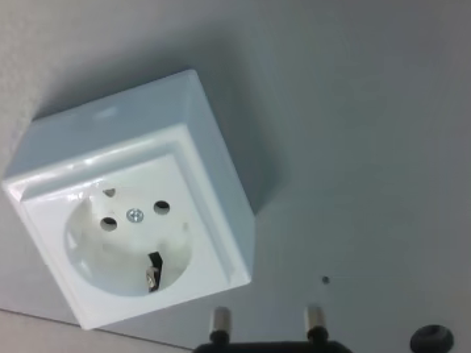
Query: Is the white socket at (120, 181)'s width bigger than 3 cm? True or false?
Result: True
